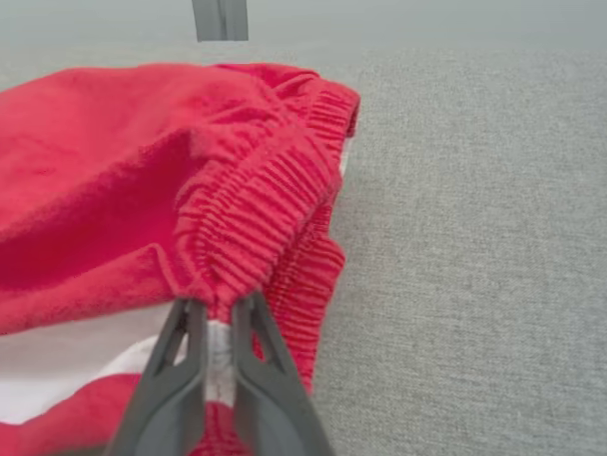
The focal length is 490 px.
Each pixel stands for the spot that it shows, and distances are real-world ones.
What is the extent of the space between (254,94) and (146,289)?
66 millimetres

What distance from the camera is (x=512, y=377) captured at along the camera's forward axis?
0.177 m

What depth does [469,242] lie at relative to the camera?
22.3 centimetres

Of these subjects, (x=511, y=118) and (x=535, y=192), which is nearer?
(x=535, y=192)

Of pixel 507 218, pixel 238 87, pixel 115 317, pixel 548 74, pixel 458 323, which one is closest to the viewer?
pixel 115 317

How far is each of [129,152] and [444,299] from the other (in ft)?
0.428

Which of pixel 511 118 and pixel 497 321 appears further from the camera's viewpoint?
pixel 511 118

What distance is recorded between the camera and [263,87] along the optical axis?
15.6 centimetres

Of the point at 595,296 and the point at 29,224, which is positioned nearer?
the point at 29,224

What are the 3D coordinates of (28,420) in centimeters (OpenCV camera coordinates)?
(-7.7, 5.5, 12.5)

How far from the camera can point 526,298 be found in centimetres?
20.2

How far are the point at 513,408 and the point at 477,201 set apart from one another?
10.2cm

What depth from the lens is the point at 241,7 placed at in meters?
0.691

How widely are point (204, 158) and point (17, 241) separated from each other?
61mm

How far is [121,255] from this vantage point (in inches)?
5.42

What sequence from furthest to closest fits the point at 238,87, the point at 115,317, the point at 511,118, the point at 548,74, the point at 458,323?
the point at 548,74
the point at 511,118
the point at 458,323
the point at 238,87
the point at 115,317

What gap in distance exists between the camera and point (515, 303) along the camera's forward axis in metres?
0.200

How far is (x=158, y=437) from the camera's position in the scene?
0.063 meters

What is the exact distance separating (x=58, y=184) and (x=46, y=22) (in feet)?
2.413

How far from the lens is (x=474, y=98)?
12.51 inches

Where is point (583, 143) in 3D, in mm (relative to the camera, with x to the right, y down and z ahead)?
(139, -42, 282)

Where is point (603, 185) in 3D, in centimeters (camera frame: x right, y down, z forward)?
(13.4, -1.9, 25.5)

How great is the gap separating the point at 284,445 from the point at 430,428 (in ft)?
0.367
